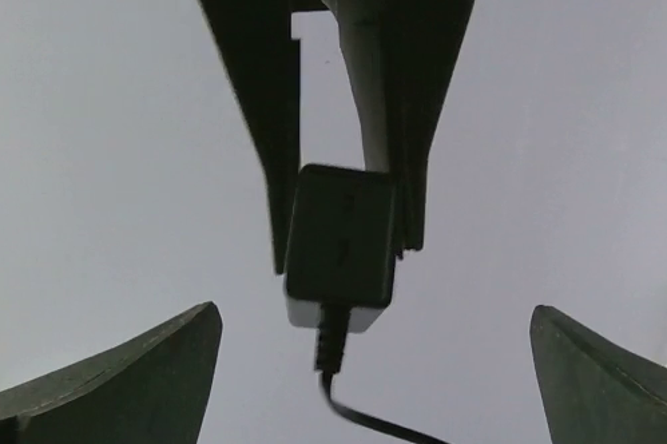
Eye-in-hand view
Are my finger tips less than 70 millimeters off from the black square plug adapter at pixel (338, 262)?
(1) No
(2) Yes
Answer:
(2)
